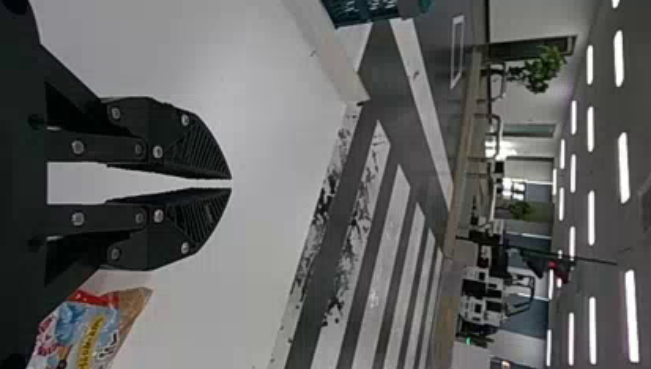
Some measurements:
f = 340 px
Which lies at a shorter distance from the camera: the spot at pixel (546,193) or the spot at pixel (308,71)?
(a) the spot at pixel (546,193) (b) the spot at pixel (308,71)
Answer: b
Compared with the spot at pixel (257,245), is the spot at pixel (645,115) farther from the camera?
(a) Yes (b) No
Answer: a
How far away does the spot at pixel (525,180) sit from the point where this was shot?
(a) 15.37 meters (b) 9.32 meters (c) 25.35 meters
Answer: b
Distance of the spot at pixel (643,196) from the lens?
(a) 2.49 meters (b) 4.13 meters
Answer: b
